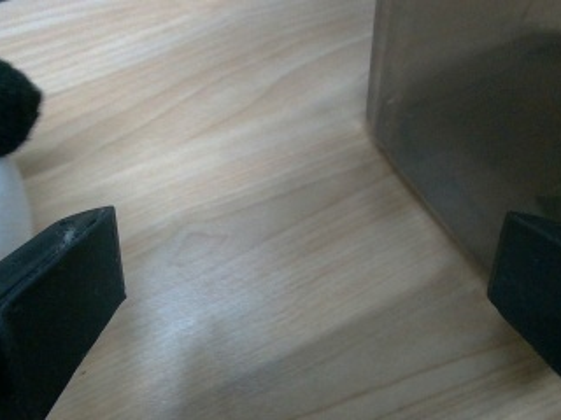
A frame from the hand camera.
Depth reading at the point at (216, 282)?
~5.2 in
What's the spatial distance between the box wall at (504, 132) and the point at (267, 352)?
~3.6 in
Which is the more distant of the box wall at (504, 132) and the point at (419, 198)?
the point at (419, 198)
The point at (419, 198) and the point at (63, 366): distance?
~4.9 in
